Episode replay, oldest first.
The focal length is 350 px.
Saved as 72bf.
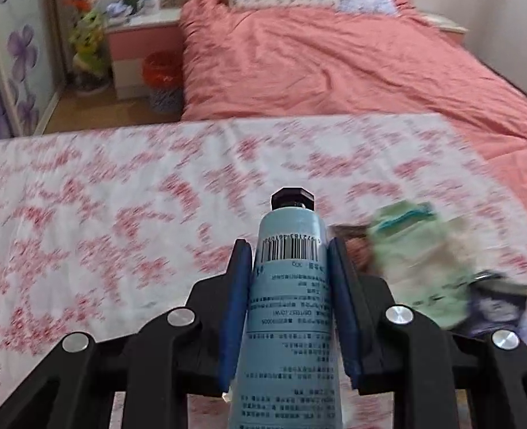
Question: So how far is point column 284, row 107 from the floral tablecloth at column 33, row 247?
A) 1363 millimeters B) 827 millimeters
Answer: B

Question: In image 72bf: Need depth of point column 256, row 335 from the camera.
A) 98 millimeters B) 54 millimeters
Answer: A

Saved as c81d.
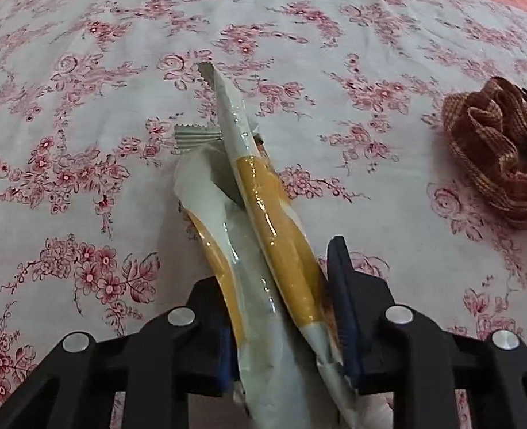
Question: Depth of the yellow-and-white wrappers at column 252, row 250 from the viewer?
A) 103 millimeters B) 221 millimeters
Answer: A

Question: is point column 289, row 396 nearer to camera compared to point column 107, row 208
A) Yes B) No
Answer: A

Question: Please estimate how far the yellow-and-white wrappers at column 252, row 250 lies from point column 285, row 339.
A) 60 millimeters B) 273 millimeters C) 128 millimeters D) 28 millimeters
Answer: D

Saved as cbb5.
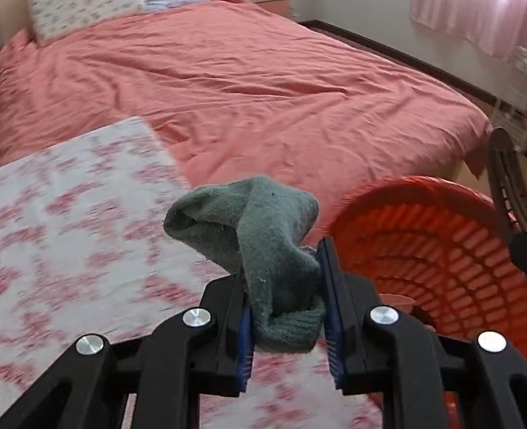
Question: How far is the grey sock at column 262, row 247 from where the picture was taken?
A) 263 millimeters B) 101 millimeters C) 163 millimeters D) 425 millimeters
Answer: B

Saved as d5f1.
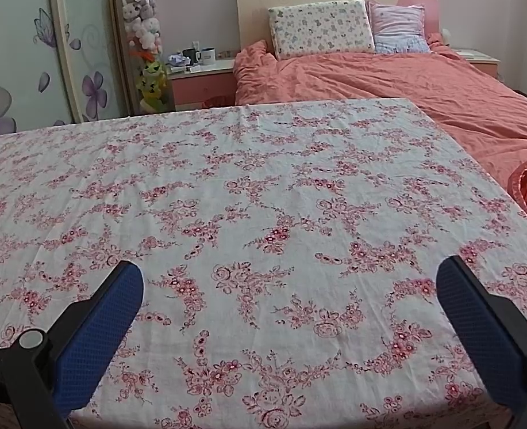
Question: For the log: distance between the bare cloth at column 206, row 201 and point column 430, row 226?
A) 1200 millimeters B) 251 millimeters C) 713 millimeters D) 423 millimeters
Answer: B

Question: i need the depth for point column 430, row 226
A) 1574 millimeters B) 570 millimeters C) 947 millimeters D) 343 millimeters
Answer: D

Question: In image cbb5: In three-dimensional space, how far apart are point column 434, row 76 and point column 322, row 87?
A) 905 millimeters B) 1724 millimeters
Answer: B

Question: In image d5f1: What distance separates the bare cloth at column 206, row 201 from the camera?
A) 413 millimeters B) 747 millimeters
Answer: A

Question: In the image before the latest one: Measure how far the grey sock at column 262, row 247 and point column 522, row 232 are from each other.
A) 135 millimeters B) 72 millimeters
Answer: A

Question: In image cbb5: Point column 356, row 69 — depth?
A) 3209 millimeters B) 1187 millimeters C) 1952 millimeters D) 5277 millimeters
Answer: B

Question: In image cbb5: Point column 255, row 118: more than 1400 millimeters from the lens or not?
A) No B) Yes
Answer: A

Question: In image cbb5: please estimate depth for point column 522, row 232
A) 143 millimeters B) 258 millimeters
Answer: A

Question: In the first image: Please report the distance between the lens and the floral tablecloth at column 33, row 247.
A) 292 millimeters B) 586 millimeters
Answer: A

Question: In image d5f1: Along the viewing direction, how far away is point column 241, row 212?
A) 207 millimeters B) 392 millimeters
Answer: B

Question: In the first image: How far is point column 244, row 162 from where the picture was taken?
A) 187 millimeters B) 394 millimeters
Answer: B

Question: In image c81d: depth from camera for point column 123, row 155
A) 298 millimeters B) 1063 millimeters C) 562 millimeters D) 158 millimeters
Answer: D

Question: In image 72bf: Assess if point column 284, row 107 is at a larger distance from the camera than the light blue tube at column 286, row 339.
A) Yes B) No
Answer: A

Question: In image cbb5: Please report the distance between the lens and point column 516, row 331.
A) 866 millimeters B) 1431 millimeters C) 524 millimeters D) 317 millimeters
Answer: D

